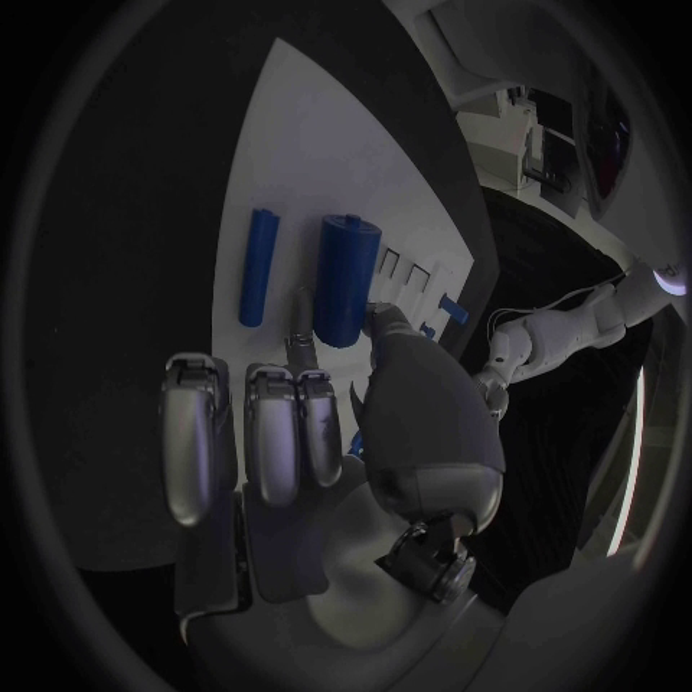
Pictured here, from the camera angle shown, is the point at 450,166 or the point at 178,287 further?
the point at 450,166

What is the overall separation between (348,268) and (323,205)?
40mm

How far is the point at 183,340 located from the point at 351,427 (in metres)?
0.24

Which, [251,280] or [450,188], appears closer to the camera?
[251,280]

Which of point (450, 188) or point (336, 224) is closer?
point (336, 224)

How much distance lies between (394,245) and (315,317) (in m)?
0.09

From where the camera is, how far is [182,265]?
77 millimetres

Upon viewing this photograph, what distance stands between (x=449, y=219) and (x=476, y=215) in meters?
0.11

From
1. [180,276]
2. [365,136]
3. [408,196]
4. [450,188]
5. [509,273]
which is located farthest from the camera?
[509,273]

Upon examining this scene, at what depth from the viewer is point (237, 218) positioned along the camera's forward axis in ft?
0.27

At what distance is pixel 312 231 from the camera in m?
0.11

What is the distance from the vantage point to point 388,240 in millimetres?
154

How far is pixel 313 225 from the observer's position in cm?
11.1

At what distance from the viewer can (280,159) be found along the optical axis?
0.08m

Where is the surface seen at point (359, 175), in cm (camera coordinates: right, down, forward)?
(1.2, -9.2, 11.1)

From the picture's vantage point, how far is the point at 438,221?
184 mm

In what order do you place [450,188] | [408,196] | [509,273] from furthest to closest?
[509,273], [450,188], [408,196]

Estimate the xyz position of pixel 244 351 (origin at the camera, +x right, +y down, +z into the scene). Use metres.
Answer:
(-0.066, 0.003, 0.121)

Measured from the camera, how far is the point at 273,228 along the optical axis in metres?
0.08

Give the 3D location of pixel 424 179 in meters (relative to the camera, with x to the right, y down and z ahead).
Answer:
(0.077, -0.124, 0.145)

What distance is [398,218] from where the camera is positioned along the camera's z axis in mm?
149

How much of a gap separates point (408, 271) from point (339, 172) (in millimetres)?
93

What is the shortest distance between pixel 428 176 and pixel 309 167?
124 millimetres
